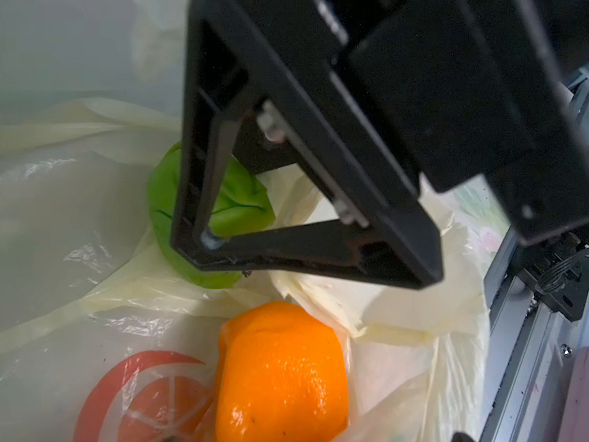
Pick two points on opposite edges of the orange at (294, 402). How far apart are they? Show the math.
Physical size ≈ 5.5 cm
Edges: (215, 397), (348, 407)
Apparent size = √((348 − 215)² + (407 − 397)²) = 133 px
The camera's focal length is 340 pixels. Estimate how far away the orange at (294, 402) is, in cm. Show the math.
Distance = focal length × physical size / apparent size = 340 × 5.5 / 133 = 14.1 cm
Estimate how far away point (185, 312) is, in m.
0.177
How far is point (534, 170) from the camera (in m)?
0.061
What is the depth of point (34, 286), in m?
0.164
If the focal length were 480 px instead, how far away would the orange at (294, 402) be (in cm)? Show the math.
Distance = focal length × physical size / apparent size = 480 × 5.5 / 133 = 19.8 cm
